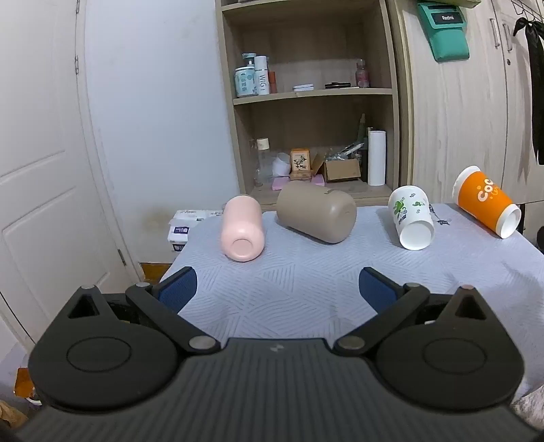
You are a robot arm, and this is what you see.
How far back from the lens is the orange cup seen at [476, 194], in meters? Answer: About 0.339 meters from the camera.
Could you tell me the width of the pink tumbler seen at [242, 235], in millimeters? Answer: Looks like 54 millimeters.
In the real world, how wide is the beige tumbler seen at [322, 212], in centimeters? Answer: 7.1 centimeters wide.
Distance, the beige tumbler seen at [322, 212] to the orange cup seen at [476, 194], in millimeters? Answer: ~291 millimeters
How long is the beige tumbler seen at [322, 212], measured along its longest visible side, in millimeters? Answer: Probably 121 millimeters.
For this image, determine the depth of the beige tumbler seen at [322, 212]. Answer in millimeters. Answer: The depth is 336 millimeters.
